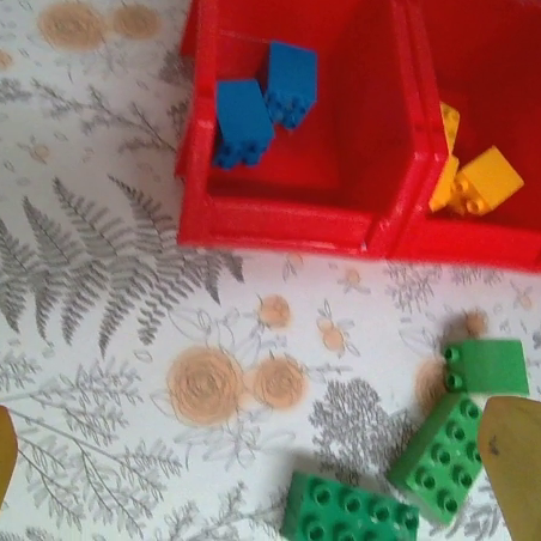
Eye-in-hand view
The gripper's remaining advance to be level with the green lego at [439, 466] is 102 mm.
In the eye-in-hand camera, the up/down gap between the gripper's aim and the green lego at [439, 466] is 136 mm down.
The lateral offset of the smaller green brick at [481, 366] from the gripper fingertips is 140 mm to the right.
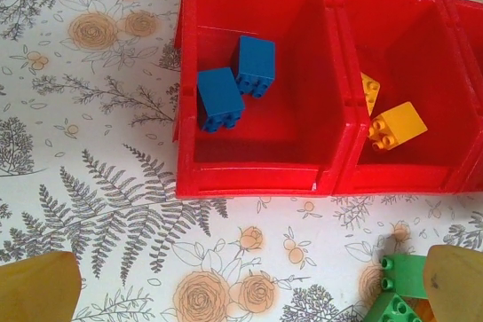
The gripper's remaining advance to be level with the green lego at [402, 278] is 127 mm.
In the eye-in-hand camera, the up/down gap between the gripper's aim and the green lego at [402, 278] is 146 mm down.
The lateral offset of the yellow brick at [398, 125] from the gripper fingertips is 134 mm to the right.
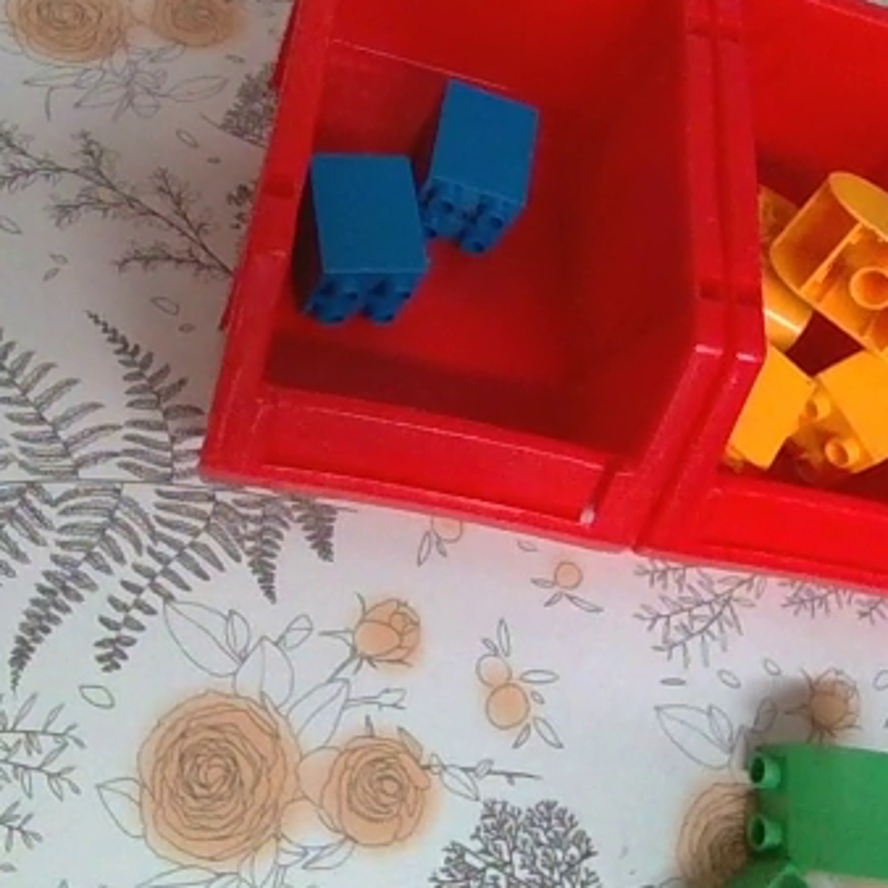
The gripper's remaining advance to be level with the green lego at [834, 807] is 117 mm.
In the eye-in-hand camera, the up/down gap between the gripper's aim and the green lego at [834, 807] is 166 mm down.
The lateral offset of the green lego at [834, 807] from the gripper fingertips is 118 mm to the right.
